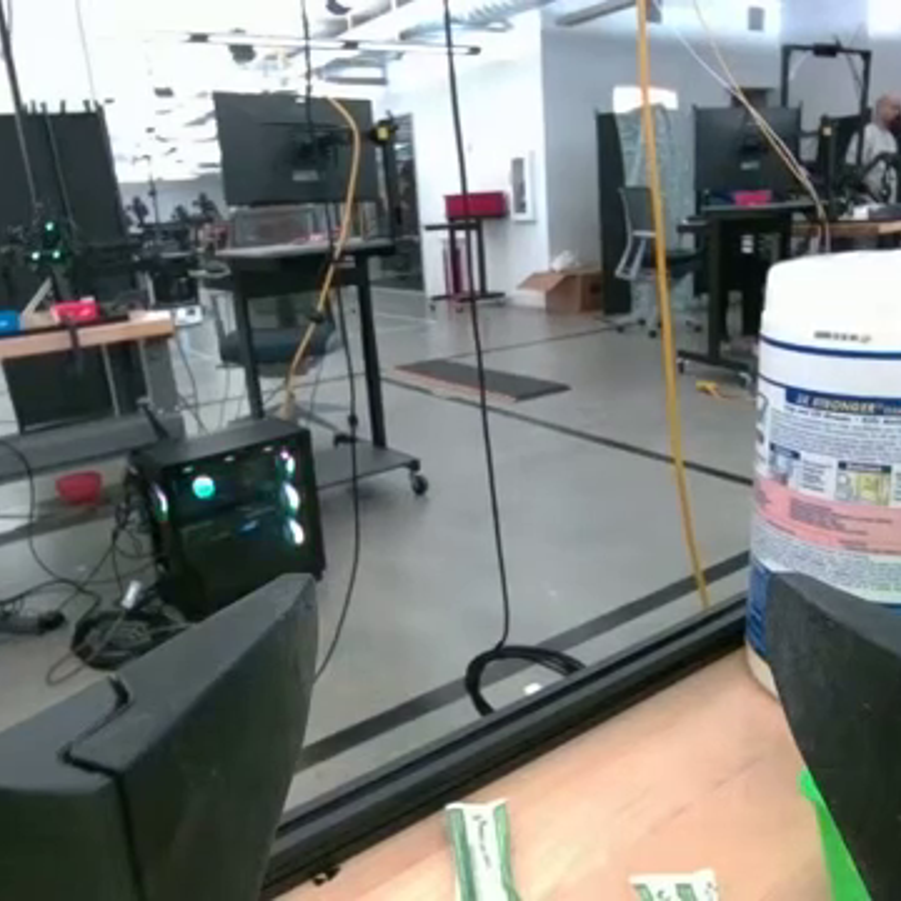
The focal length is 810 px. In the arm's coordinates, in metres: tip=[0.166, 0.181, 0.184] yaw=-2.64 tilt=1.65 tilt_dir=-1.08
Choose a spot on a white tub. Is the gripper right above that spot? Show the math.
White tub: at (887, 464)
Going straight down, the gripper lands: below the picture
Gap right in the picture ~ 0.158 m
Gap up in the picture ~ 0.215 m
Picture right, in the arm's axes = (cos(yaw), sin(yaw)) = (cos(-2.64), sin(-2.64)) = (-0.877, -0.481)
Picture up, in the arm's axes = (-sin(yaw), cos(yaw)) = (0.481, -0.877)
Move = gap right * picture right + gap up * picture up = 0.158 * (-0.877, -0.481) + 0.215 * (0.481, -0.877) = (-0.035, -0.265) m
Target = tip + move = (0.166, 0.181) + (-0.035, -0.265) = (0.131, -0.084) m
Length of the move = sqrt((-0.035)**2 + (-0.265)**2) = 0.267 m
Lined up (within 0.02 m)? 0.267 >= 0.02, so no
